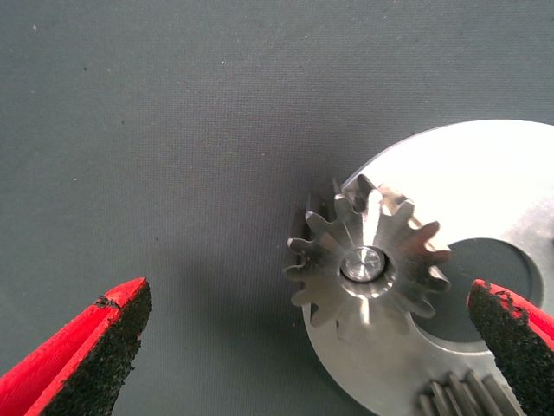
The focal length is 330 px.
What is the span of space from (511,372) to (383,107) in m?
0.089

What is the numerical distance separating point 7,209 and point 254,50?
135 mm

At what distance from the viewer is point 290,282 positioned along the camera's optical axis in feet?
0.477

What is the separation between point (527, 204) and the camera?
0.381 ft

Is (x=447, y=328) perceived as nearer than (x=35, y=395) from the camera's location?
No

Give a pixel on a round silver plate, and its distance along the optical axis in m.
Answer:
[493, 183], 0.116 m

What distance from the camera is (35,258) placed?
15.8 centimetres

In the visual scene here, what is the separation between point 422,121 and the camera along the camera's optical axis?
122 mm

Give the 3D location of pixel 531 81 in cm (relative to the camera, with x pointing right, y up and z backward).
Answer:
(8.7, 4.3, -11.5)

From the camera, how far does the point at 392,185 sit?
0.394 feet

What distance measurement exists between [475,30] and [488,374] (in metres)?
0.132

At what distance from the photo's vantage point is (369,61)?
0.392 ft

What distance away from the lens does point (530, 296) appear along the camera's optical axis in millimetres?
130

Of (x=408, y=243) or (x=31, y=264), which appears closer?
(x=408, y=243)

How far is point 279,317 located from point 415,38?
0.125m

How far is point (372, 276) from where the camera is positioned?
102 mm

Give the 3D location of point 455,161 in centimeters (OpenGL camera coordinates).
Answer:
(6.1, 1.5, -11.6)

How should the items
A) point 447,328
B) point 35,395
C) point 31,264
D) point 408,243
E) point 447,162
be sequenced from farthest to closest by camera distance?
point 31,264 → point 447,328 → point 447,162 → point 408,243 → point 35,395
